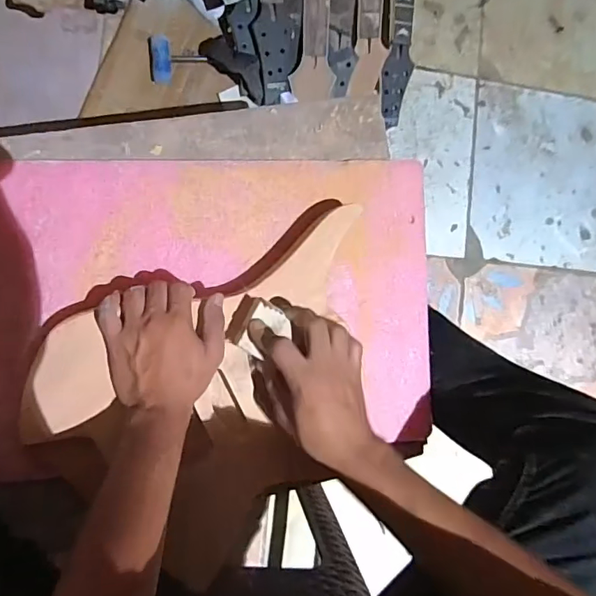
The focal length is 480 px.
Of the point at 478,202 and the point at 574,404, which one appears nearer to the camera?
the point at 574,404

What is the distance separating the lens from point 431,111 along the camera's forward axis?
1.04m

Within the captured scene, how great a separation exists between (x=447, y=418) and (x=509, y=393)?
0.12m

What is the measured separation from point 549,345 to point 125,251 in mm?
989

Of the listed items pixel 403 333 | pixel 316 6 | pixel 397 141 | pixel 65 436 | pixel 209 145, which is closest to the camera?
pixel 65 436

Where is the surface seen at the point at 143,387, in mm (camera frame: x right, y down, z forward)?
(-148, 82, 438)

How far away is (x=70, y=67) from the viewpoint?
83.1 centimetres

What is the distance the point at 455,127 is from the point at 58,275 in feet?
2.92

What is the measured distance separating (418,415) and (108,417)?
1.177ft

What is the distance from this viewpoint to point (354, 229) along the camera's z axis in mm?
575

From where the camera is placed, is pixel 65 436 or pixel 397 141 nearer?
pixel 65 436

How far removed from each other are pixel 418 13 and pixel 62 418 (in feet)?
3.42

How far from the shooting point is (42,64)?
82.1 centimetres

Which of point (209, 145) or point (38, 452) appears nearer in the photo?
point (38, 452)

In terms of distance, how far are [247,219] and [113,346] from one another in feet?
0.66

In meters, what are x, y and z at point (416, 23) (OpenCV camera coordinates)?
(0.244, -0.591, 1.012)

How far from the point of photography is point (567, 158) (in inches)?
44.37

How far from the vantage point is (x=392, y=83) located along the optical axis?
95.7 cm

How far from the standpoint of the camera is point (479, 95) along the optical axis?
1.07m

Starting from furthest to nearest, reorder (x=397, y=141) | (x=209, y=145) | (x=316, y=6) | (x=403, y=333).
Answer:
(x=397, y=141)
(x=316, y=6)
(x=403, y=333)
(x=209, y=145)

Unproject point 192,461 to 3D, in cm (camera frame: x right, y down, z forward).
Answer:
(-11.2, 16.5, 49.5)

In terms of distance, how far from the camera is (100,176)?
1.568ft

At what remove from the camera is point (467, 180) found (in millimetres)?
1066
